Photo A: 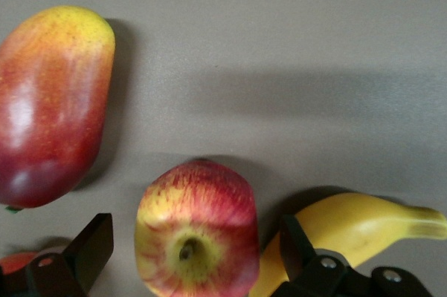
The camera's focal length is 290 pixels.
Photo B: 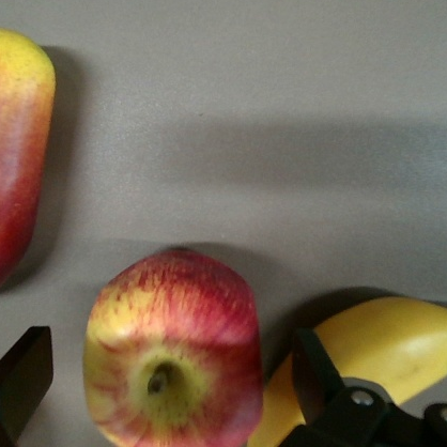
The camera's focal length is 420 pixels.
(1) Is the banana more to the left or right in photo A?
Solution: right
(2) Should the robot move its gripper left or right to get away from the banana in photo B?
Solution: left
